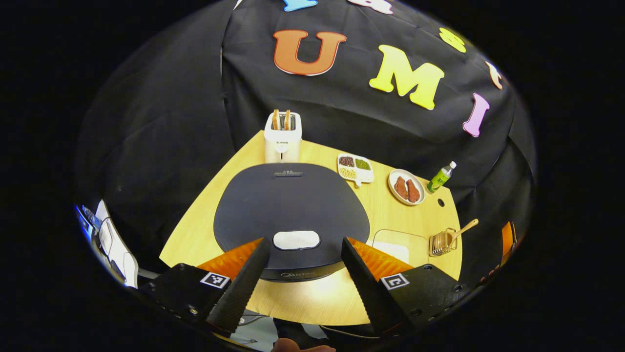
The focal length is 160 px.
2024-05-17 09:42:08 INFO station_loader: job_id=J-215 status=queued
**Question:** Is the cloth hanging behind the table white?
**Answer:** No, the cloth behind the table is black.

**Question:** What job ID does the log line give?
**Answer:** J-215

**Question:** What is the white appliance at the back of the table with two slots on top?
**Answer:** A toaster

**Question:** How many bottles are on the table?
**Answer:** There is one bottle on the table.

**Question:** I wonder if the surface at (412, 140) is further away from the camera than the white toaster @ (282, 137). Reply YES or NO.
**Answer:** YES.

**Question:** How far does the camera sit from the divided dish @ (355, 168), in metres?
**Answer:** 0.61 m.

